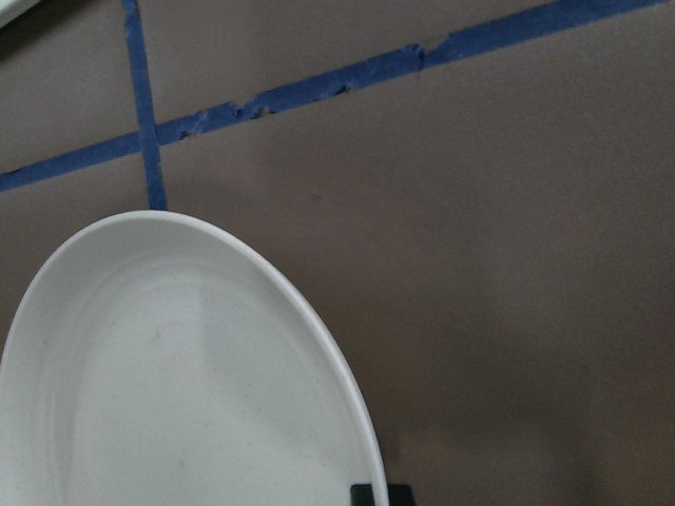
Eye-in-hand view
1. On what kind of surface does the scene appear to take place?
A flat, brownish surface marked with strips of tape
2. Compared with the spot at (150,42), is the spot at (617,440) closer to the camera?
yes
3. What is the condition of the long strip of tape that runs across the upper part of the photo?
The tape is worn, with several small tears and nicks along it.
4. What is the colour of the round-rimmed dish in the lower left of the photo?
White
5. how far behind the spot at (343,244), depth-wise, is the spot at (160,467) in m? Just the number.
0.029
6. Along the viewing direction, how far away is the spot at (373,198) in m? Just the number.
0.181
